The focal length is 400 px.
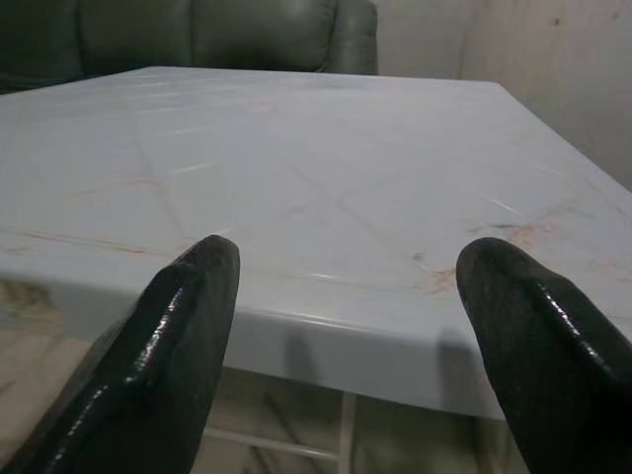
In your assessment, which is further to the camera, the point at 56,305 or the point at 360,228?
the point at 360,228

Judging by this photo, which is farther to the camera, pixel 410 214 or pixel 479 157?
pixel 479 157

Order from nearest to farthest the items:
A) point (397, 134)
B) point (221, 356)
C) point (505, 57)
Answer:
point (221, 356)
point (397, 134)
point (505, 57)

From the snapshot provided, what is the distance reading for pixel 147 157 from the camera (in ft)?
1.13

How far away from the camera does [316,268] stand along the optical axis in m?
0.20

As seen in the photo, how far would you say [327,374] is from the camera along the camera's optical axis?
17.0cm

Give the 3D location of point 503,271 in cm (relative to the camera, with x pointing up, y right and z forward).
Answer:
(-0.7, 3.8, 8.2)

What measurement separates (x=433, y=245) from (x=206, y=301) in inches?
6.82

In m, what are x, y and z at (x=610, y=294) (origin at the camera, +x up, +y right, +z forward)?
(-0.029, 0.141, 0.193)

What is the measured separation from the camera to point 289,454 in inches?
33.68

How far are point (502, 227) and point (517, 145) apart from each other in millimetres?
217

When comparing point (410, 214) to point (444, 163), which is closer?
point (410, 214)

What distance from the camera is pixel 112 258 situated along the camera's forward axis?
20.3cm

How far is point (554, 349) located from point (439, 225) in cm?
19.1

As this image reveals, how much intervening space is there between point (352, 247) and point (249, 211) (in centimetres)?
7.5

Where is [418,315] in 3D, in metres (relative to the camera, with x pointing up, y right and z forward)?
(-0.034, 0.042, 0.168)

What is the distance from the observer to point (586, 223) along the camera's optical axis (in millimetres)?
265

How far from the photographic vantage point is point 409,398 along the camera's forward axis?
0.539 feet

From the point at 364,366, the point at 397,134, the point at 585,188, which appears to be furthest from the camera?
the point at 397,134

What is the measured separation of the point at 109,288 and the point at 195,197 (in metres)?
0.11

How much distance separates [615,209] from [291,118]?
1.095ft

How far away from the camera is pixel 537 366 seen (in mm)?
69

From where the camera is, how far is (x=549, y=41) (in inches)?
31.89
